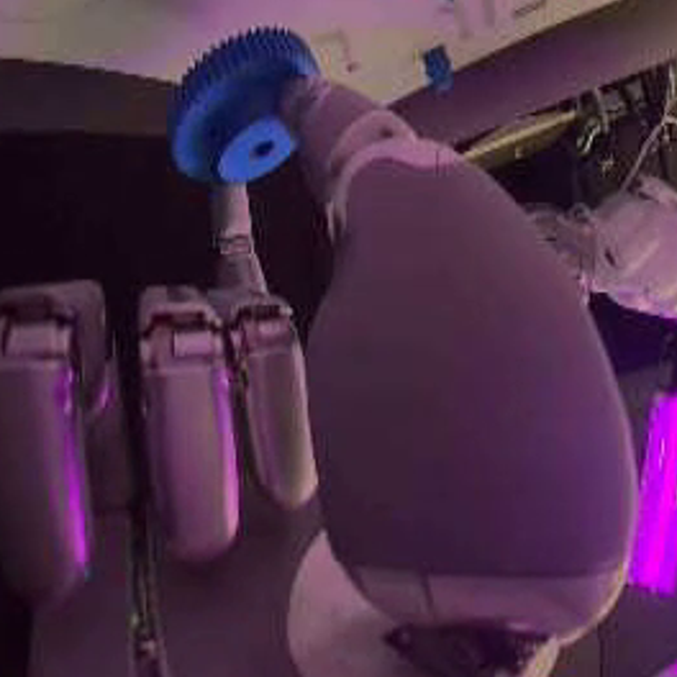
> Give me the range from the camera to the surface at (96, 80). Answer in mm. Number only.
140
> The surface at (339, 34) — depth? Answer in mm. Number only.
168
> Distance of the surface at (101, 93) from camera < 100 mm?
no
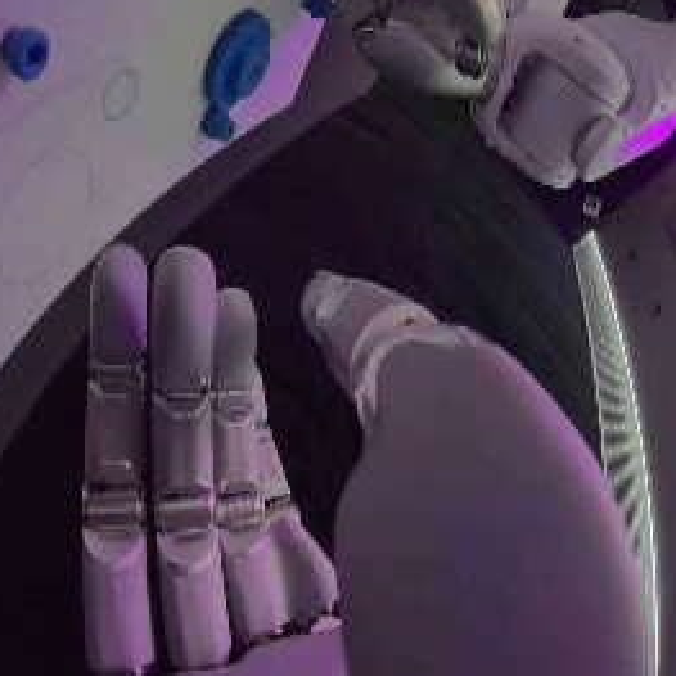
> Give me the range from the camera to the surface at (577, 232). Answer in mm. Number only.
2400
> The surface at (605, 232) — depth? Answer in mm. Number only.
2138
> Distance of the surface at (620, 350) from camera < 840 mm?
no
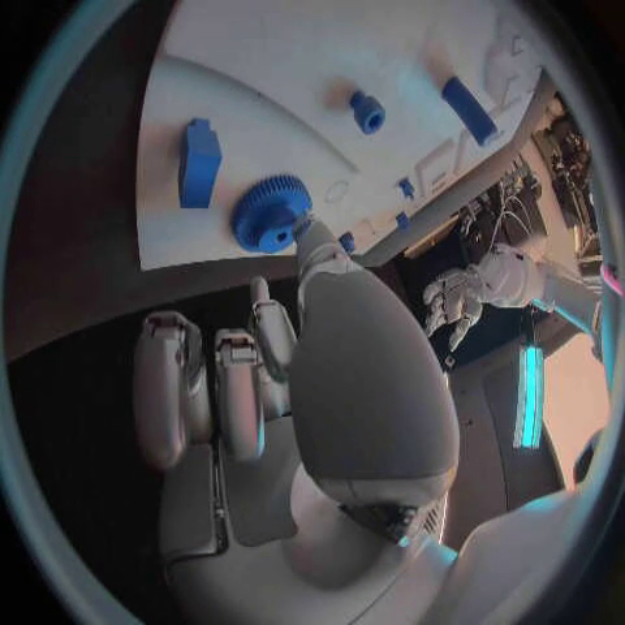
> Give me the range from the camera to the surface at (190, 285). Answer in mm. Number only.
167
> The surface at (270, 184) — depth? Answer in mm. Number only.
97
> Distance of the surface at (418, 203) from camera < 500 mm?
yes
